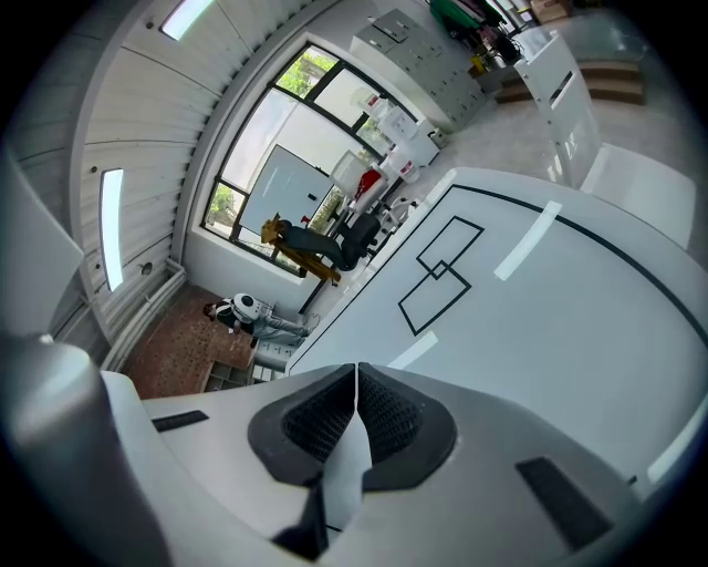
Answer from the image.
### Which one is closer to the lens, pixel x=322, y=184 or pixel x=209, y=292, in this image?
Pixel x=322, y=184

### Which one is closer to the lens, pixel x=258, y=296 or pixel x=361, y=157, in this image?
Pixel x=361, y=157

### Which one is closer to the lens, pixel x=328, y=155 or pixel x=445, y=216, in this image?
Pixel x=445, y=216

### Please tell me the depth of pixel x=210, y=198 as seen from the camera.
Approx. 2.15 m

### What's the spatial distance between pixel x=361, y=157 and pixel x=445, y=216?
Approx. 2.77 m

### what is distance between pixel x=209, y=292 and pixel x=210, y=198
Approx. 1.83 m

